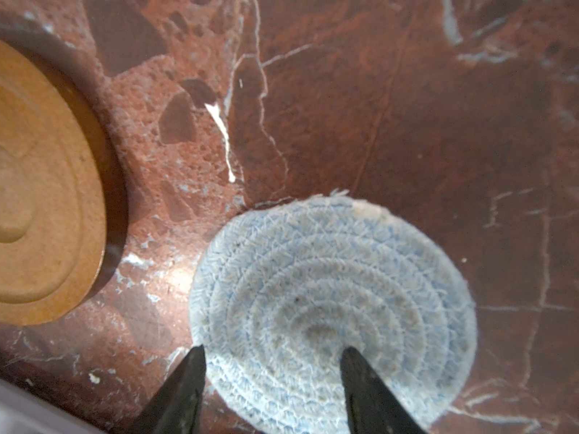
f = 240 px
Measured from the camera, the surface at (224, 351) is 10.1 cm away.
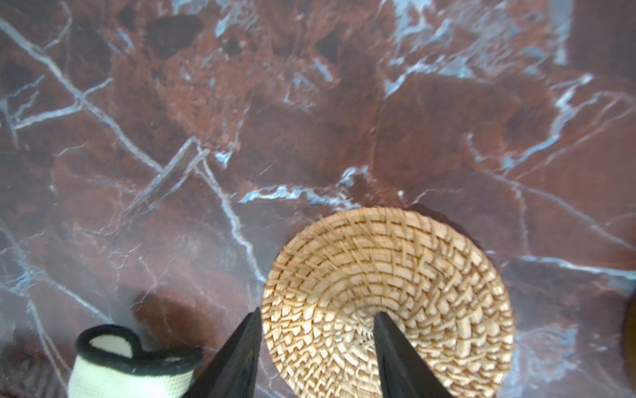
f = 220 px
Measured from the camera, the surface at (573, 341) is 8.6 cm away.
